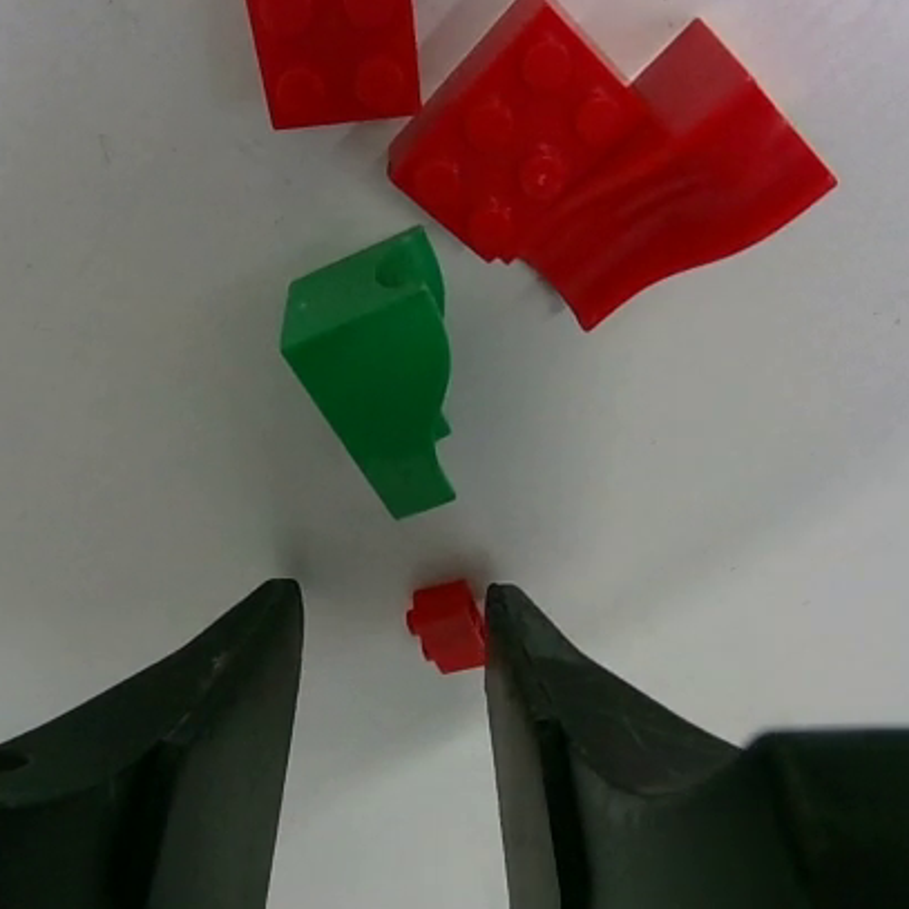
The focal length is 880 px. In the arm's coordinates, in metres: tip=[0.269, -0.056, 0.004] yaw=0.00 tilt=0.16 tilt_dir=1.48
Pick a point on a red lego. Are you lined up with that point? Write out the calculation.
Red lego: pixel (331, 16)
Where the gripper would land: (390, 572)
Offset right in the picture ≈ -0.002 m
Offset up in the picture ≈ 0.090 m
Picture right, in the arm's axes = (cos(yaw), sin(yaw)) = (cos(0.00), sin(0.00)) = (1.000, 0.000)
Picture up, in the arm's axes = (-sin(yaw), cos(yaw)) = (0.000, 1.000)
Move = offset right × picture right + offset up × picture up = -0.002 × (1.000, 0.000) + 0.090 × (0.000, 1.000) = (-0.002, 0.090) m
Target = tip + move = (0.269, -0.056) + (-0.002, 0.090) = (0.267, 0.034) m
Length of the move = √((-0.002)² + 0.090²) = 0.090 m
Lined up (within 0.02 m)? 0.090 ≥ 0.02, so no
